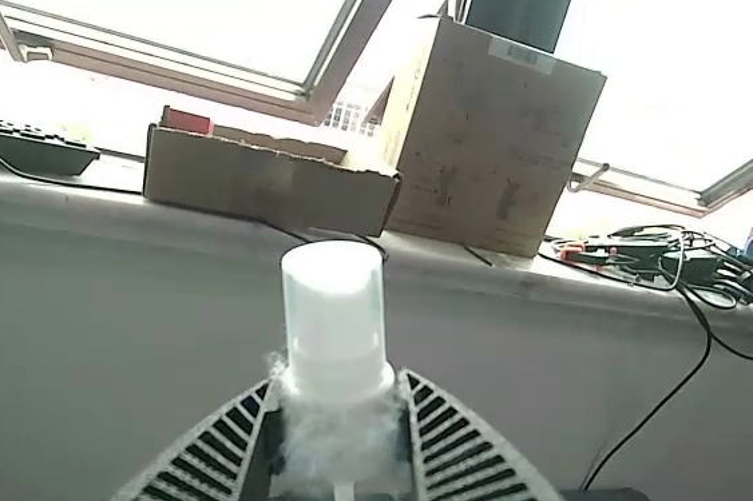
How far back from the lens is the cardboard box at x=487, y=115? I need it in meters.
The cardboard box at x=487, y=115 lies at roughly 0.559 meters from the camera.

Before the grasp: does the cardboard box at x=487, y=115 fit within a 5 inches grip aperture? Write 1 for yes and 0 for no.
0

